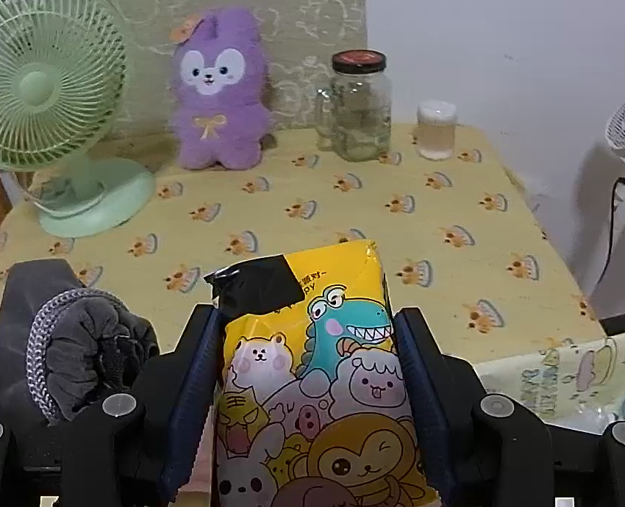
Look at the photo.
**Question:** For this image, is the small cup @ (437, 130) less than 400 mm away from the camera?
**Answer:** No

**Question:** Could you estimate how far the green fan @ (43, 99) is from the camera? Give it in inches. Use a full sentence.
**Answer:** The range from the camera to the green fan @ (43, 99) is 14.5 in.

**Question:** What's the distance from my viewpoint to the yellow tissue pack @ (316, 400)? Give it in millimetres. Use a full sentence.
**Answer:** In camera coordinates, the yellow tissue pack @ (316, 400) has a depth of 96 mm.

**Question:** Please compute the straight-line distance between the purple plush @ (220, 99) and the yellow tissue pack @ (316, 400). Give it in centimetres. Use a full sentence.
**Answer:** The actual distance between the purple plush @ (220, 99) and the yellow tissue pack @ (316, 400) is close to 53.5 cm.

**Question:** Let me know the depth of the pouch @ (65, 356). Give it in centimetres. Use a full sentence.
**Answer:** In camera coordinates, the pouch @ (65, 356) has a depth of 10.0 cm.

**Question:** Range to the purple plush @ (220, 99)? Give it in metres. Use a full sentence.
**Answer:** The purple plush @ (220, 99) sits 0.562 m from the camera.

